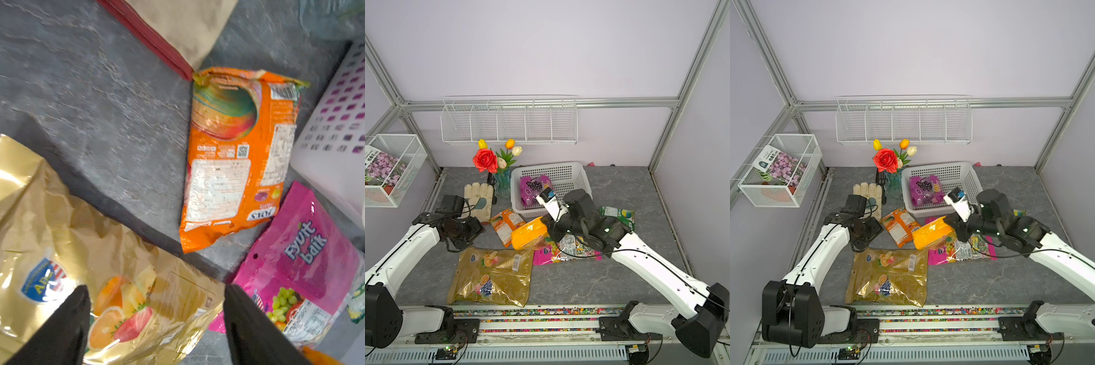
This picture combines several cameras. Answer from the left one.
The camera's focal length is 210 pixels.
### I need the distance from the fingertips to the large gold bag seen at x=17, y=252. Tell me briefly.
It's 101 millimeters.

